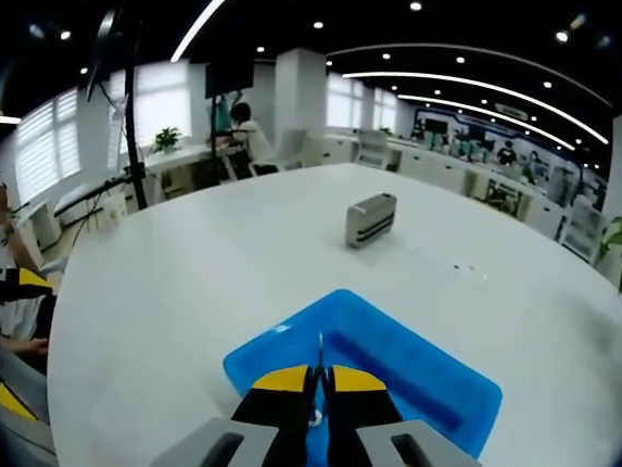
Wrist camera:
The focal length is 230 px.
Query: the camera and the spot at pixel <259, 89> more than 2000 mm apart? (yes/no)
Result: yes
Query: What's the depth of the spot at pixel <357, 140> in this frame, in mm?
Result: 2927
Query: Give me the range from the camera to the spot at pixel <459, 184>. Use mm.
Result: 2027
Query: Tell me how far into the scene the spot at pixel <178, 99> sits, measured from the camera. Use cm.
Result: 322
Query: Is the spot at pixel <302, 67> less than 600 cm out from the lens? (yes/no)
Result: yes
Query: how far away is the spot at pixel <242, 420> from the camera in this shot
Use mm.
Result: 50
